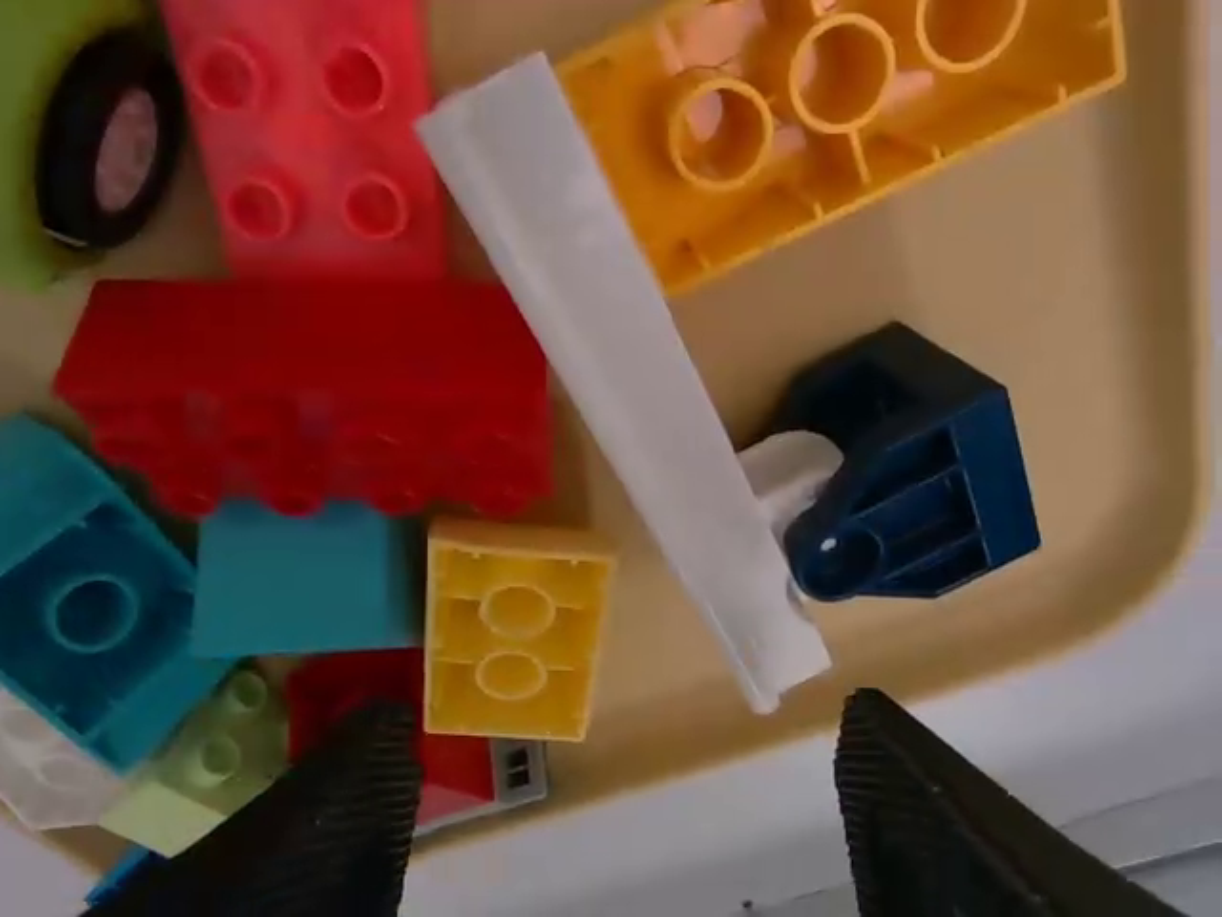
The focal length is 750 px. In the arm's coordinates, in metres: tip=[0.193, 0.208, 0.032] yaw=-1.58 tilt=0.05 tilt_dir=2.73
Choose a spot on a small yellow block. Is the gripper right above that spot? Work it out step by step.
Small yellow block: at (516, 631)
Going straight down, the gripper lands at: (634, 567)
Error right in the image ≈ -0.020 m
Error up in the image ≈ -0.012 m
Image right, in the arm's axes = (cos(yaw), sin(yaw)) = (cos(-1.58), sin(-1.58)) = (-0.009, -1.000)
Image up, in the arm's axes = (-sin(yaw), cos(yaw)) = (1.000, -0.009)
Move = error right · image right + error up · image up = -0.020 · (-0.009, -1.000) + (-0.012) · (1.000, -0.009) = (-0.012, 0.020) m
Goal = tip + move = (0.193, 0.208) + (-0.012, 0.020) = (0.181, 0.228) m
Distance to move = √((-0.012)² + 0.020²) = 0.023 m
Lined up (within 0.02 m)? 0.023 ≥ 0.02, so no
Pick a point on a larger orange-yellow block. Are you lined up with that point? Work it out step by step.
Larger orange-yellow block: at (823, 123)
Going straight down, the gripper lands at: (634, 567)
Error right in the image ≈ 0.025 m
Error up in the image ≈ 0.068 m
Image right, in the arm's axes = (cos(yaw), sin(yaw)) = (cos(-1.58), sin(-1.58)) = (-0.009, -1.000)
Image up, in the arm's axes = (-sin(yaw), cos(yaw)) = (1.000, -0.009)
Move = error right · image right + error up · image up = 0.025 · (-0.009, -1.000) + 0.068 · (1.000, -0.009) = (0.068, -0.026) m
Goal = tip + move = (0.193, 0.208) + (0.068, -0.026) = (0.261, 0.182) m
Distance to move = √(0.068² + (-0.026)²) = 0.073 m
Lined up (within 0.02 m)? 0.073 ≥ 0.02, so no
